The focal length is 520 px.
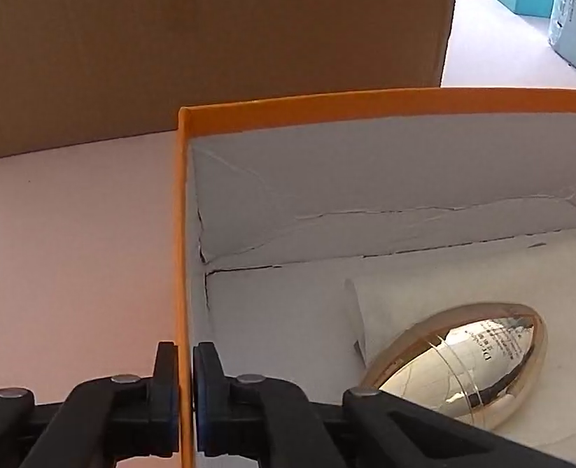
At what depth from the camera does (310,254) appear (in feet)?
0.878

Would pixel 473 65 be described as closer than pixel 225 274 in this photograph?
No

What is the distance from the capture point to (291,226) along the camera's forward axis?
254mm

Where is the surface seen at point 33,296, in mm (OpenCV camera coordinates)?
(-141, 36, 267)

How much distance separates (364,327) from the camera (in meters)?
0.236

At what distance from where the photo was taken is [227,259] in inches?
10.25

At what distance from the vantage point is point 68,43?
306 millimetres

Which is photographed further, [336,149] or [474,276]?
[474,276]

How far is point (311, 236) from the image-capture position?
260 millimetres

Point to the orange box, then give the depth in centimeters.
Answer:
[425, 103], 21.9 centimeters

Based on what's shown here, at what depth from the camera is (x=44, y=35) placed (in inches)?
11.66

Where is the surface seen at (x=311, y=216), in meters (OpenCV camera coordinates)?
(0.011, -0.008, 0.252)

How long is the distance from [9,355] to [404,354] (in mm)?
193

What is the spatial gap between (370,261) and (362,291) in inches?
0.93

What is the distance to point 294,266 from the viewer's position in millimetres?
267

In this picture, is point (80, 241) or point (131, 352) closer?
point (131, 352)

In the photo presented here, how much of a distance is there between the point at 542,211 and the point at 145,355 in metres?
0.231

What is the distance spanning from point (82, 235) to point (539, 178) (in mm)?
268

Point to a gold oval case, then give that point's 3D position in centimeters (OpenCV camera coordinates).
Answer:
(460, 369), at (6.7, 5.1, 18.8)
